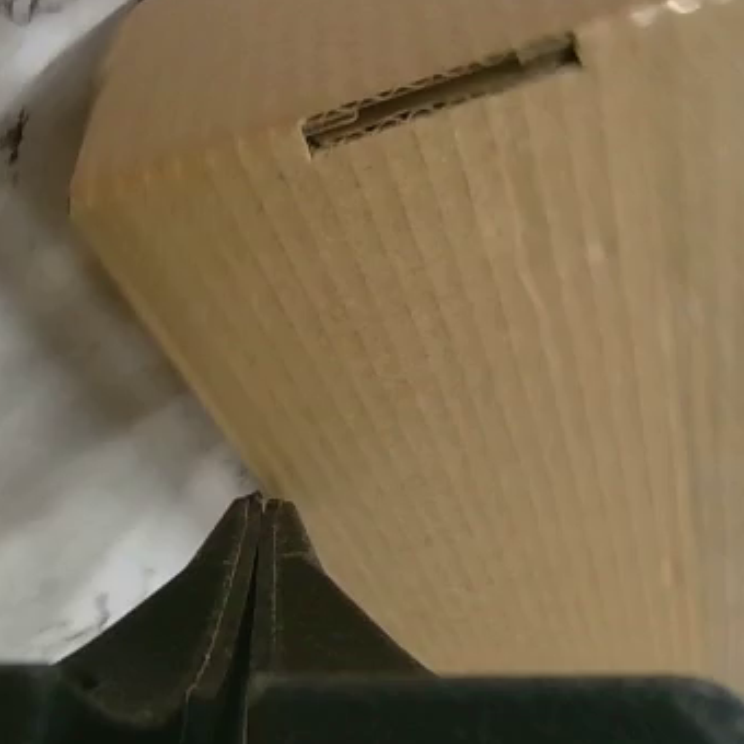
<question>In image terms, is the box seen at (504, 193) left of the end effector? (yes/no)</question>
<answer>No.</answer>
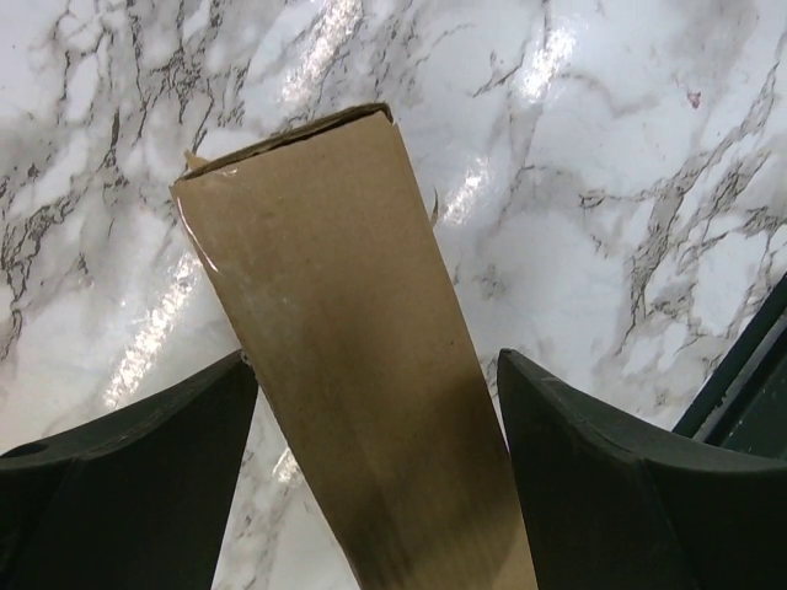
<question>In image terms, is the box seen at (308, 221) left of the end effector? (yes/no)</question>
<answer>Yes.</answer>
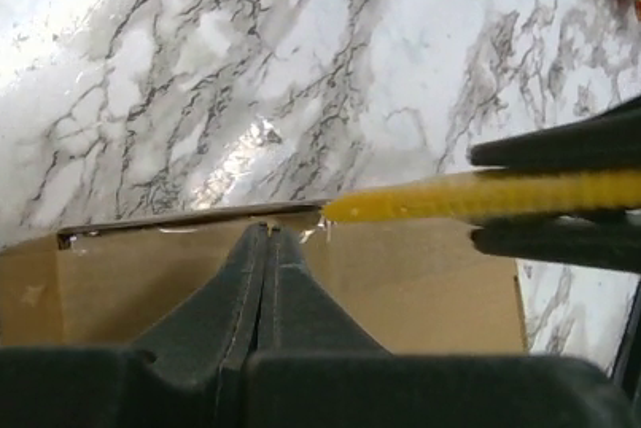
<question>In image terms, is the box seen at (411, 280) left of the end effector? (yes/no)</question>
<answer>No.</answer>
